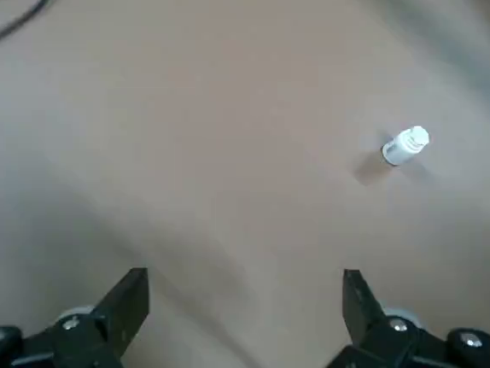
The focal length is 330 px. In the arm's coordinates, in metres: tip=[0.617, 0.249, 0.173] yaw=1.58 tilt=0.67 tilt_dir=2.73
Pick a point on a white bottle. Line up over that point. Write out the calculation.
White bottle: pixel (411, 141)
Going straight down, the gripper lands at: (201, 303)
Offset right in the picture ≈ 0.236 m
Offset up in the picture ≈ 0.192 m
Picture right, in the arm's axes = (cos(yaw), sin(yaw)) = (cos(1.58), sin(1.58)) = (-0.009, 1.000)
Picture up, in the arm's axes = (-sin(yaw), cos(yaw)) = (-1.000, -0.009)
Move = offset right × picture right + offset up × picture up = 0.236 × (-0.009, 1.000) + 0.192 × (-1.000, -0.009) = (-0.194, 0.234) m
Target = tip + move = (0.617, 0.249) + (-0.194, 0.234) = (0.423, 0.483) m
Distance to move = √((-0.194)² + 0.234²) = 0.304 m
Lined up before moving (within 0.02 m)? 0.304 ≥ 0.02, so no
